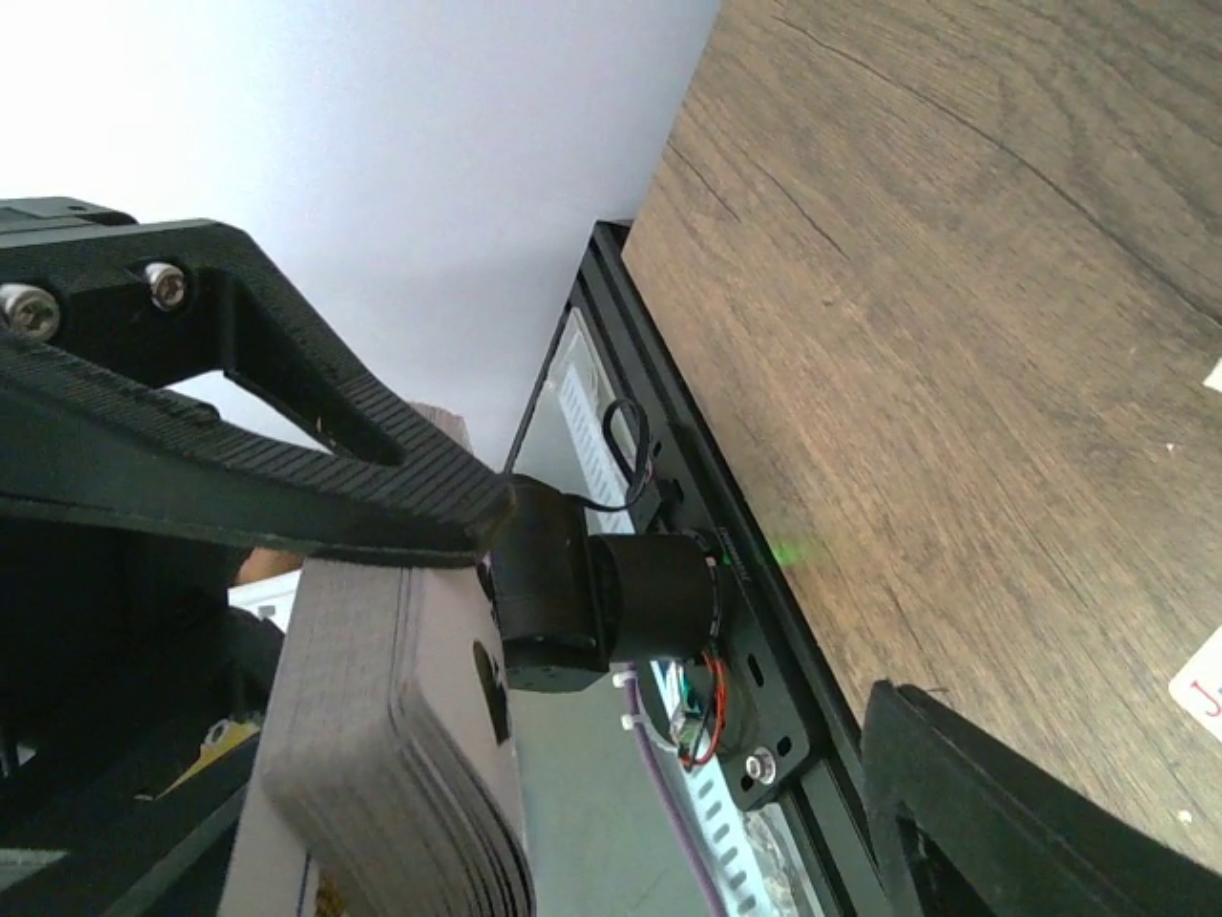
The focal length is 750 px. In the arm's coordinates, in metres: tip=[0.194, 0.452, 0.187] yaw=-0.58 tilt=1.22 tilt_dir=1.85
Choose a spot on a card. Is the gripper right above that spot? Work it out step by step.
Card: at (1198, 682)
Going straight down, the gripper lands at: (619, 727)
Gap right in the picture ≈ -0.022 m (as if seen from straight overhead; perspective puts the point's pixel right of the landing spot)
Gap up in the picture ≈ 0.000 m
Picture right, in the arm's axes = (cos(yaw), sin(yaw)) = (cos(-0.58), sin(-0.58)) = (0.836, -0.548)
Picture up, in the arm's axes = (-sin(yaw), cos(yaw)) = (0.548, 0.836)
Move = gap right * picture right + gap up * picture up = -0.022 * (0.836, -0.548) + 0.000 * (0.548, 0.836) = (-0.018, 0.012) m
New position = tip + move = (0.194, 0.452) + (-0.018, 0.012) = (0.176, 0.464) m
Distance to move = sqrt((-0.018)^2 + 0.012^2) = 0.022 m
Lined up (within 0.02 m)? 0.022 >= 0.02, so no
